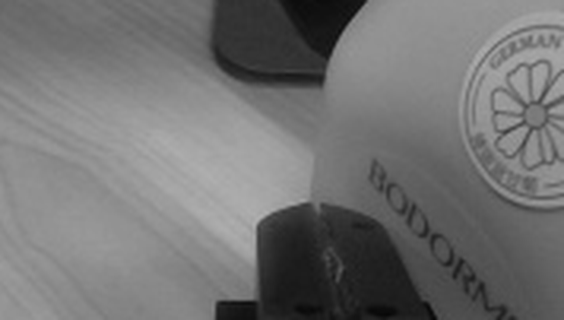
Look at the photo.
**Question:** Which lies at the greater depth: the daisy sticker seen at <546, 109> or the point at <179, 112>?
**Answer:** point at <179, 112>

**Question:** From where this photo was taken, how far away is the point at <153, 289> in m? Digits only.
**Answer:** 0.147

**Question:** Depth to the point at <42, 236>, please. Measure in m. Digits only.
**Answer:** 0.154

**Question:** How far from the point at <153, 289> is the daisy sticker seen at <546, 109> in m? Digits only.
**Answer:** 0.096

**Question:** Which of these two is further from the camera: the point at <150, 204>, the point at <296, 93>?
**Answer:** point at <296, 93>

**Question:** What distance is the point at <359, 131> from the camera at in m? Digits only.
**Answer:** 0.091

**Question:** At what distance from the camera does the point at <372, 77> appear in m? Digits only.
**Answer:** 0.087

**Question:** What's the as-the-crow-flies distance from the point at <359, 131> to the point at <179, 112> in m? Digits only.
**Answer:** 0.099

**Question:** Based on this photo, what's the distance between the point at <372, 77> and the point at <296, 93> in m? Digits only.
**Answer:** 0.102

